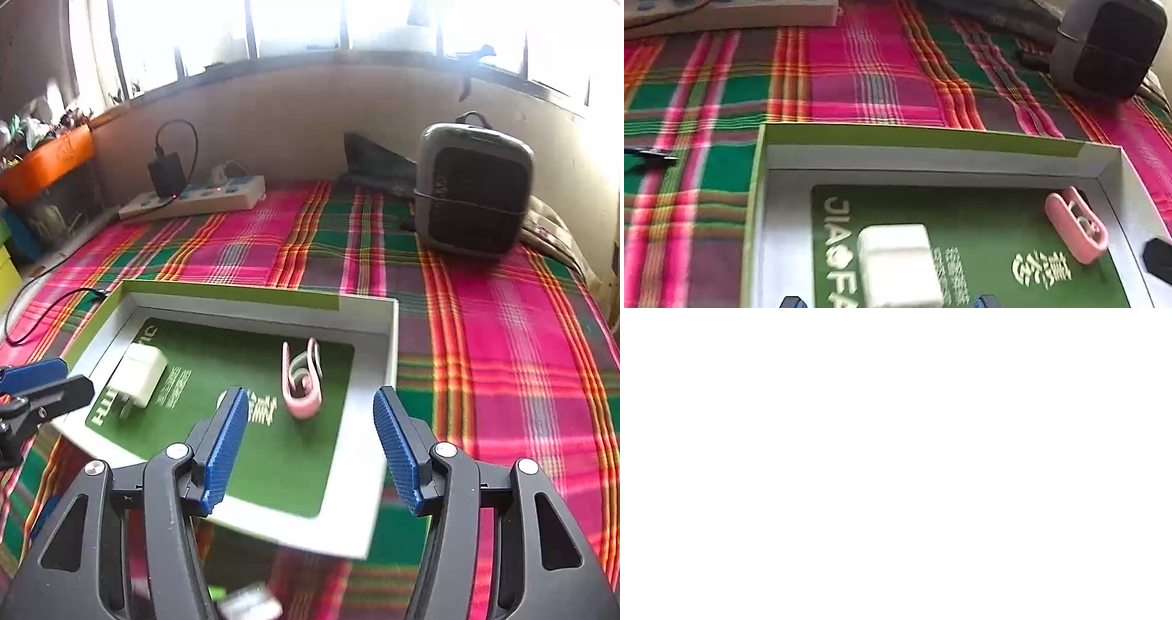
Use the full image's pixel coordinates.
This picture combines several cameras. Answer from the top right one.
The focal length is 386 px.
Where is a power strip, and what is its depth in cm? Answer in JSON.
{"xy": [720, 7], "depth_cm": 30.7}
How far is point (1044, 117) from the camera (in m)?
0.319
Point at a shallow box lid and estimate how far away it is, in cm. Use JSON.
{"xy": [1107, 160], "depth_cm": 25.1}
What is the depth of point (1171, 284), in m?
0.138
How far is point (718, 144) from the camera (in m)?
0.226
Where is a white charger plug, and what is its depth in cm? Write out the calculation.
Pixel: (898, 276)
Endpoints: (862, 291), (938, 277)
Span in pixels = sqrt((938 - 862)^2 + (291 - 277)^2) = 77 px
True span ≈ 3.5 cm
Depth = focal length * true span / span in pixels = 386 * 3.5 / 77 = 17.5 cm
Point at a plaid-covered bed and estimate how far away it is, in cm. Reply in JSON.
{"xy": [638, 220], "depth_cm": 18.2}
